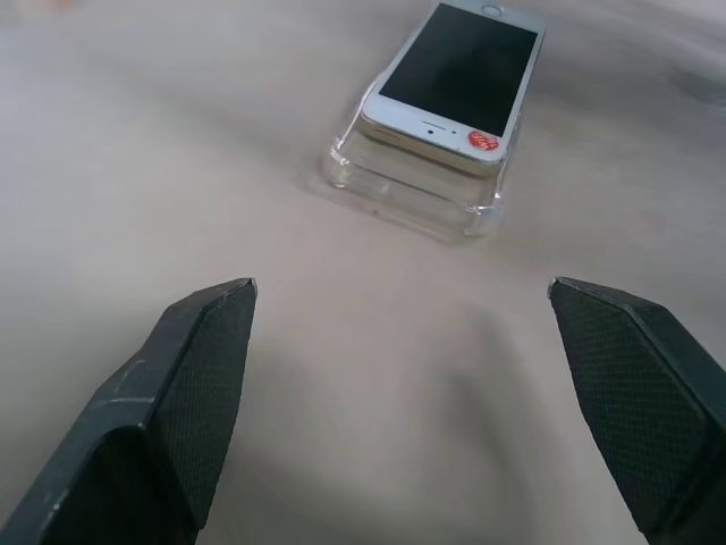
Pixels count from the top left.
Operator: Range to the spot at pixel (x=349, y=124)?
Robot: 17.6 cm
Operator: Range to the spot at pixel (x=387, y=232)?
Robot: 14.7 cm
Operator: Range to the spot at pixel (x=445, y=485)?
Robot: 9.8 cm
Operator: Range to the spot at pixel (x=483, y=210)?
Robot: 15.4 cm
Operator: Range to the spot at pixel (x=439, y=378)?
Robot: 11.4 cm
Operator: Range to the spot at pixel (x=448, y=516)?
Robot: 9.4 cm
